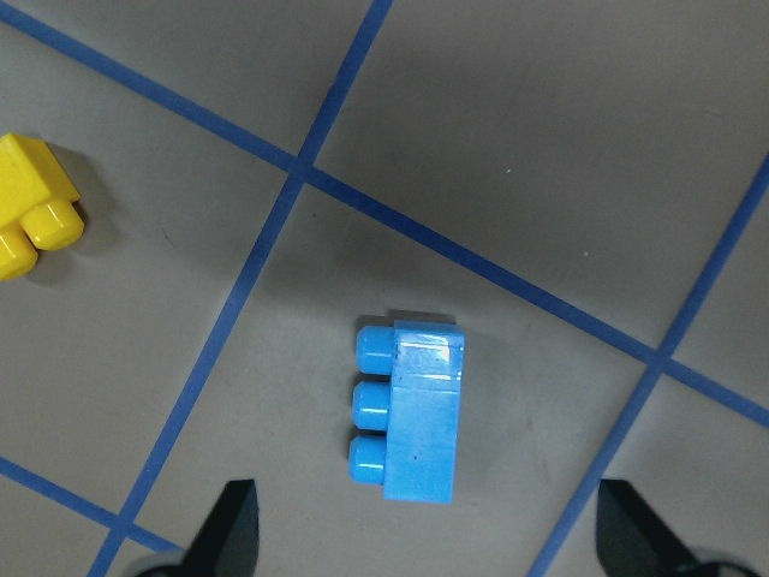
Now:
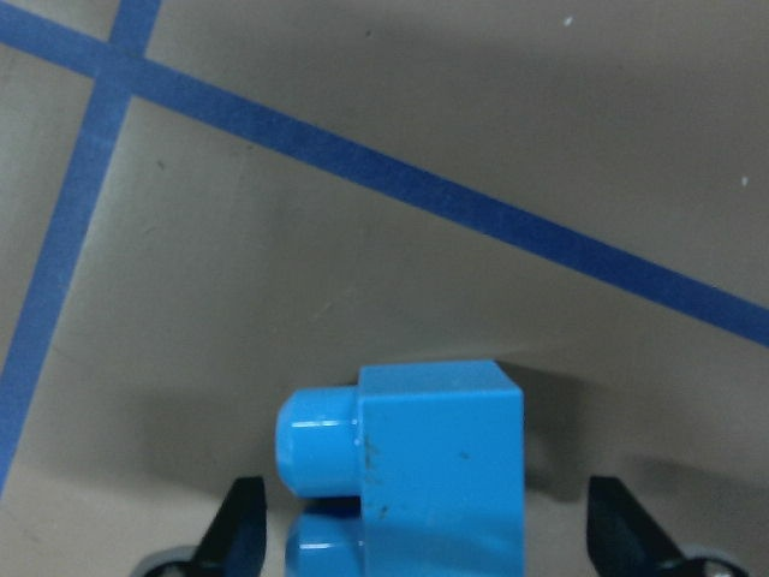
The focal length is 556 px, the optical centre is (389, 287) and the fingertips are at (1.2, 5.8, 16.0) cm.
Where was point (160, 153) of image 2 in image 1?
[314, 210]
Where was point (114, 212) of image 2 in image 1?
[289, 235]
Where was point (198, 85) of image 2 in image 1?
[335, 181]
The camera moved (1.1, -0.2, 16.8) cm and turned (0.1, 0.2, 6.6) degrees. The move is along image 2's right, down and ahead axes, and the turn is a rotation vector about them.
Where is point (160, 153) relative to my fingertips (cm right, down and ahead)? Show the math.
In image 1: (314, 210)
Lens distortion: small
Without the rotation = (314, 210) rotated by (-0.1, -0.2, -6.6) degrees = (304, 220)
Shift in x = 304 − 160 = 144 px
Pixels from centre = 304 − 389 = -85 px
Depth = (focal length × move right − pixels from centre × move ahead) ÷ shift = (556 × 1.1 − (-85) × 16.8) ÷ 144 = (611.6 − (-1428)) ÷ 144 = 2039.6 ÷ 144 = 14.2 cm
Right of the camera = (x − centre x) × depth ÷ focal length = (160 − 389) × 14.2 ÷ 556 = -5.8 cm
Down from the camera = (y − centre y) × depth ÷ focal length = (153 − 287) × 14.2 ÷ 556 = -3.4 cm
From the fingertips = (right, down, depth) − fingertips = (-5.8, -3.4, 14.2) − (1.2, 5.8, 16.0) = (-7.0, -9.2, -1.8) cm
Would the fingertips close on that exact spot? no
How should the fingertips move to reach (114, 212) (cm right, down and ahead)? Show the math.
In image 1: (289, 235)
Lens distortion: small
Without the rotation = (289, 235) rotated by (-0.1, -0.2, -6.6) degrees = (282, 248)
Shift in x = 282 − 114 = 168 px
Pixels from centre = 282 − 389 = -107 px
Depth = (focal length × move right − pixels from centre × move ahead) ÷ shift = (556 × 1.1 − (-107) × 16.8) ÷ 168 = (611.6 − (-1797.6)) ÷ 168 = 2409.2 ÷ 168 = 14.3 cm
Right of the camera = (x − centre x) × depth ÷ focal length = (114 − 389) × 14.3 ÷ 556 = -7.1 cm
Down from the camera = (y − centre y) × depth ÷ focal length = (212 − 287) × 14.3 ÷ 556 = -1.9 cm
From the fingertips = (right, down, depth) − fingertips = (-7.1, -1.9, 14.3) − (1.2, 5.8, 16.0) = (-8.3, -7.7, -1.7) cm
Would the fingertips close on that exact spot? no
